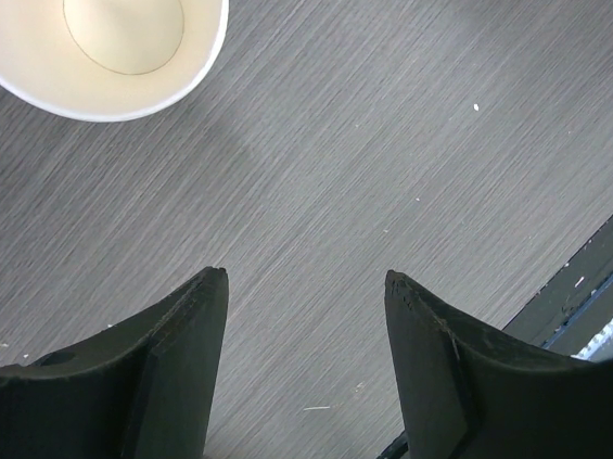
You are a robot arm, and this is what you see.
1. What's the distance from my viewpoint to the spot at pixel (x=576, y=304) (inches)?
About 16.5in
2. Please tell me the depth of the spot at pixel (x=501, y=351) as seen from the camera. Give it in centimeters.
About 7.6cm
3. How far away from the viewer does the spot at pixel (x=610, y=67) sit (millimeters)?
About 335mm
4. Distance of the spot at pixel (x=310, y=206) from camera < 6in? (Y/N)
N
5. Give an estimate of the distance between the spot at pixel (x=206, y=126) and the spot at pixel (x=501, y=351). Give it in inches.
About 9.1in
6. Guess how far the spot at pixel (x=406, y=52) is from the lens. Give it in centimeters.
About 28.5cm
